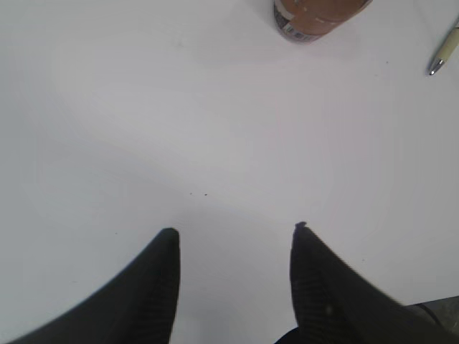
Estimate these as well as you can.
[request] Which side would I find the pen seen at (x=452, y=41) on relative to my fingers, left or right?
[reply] right
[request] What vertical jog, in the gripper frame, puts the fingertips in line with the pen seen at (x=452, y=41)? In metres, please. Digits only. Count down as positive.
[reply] -0.057
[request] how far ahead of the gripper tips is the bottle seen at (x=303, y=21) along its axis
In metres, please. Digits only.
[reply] 0.190
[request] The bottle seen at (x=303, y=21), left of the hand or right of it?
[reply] right
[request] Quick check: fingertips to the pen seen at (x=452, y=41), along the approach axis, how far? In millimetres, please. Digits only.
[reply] 263
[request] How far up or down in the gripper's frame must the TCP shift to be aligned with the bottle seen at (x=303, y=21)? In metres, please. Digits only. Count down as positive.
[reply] -0.075
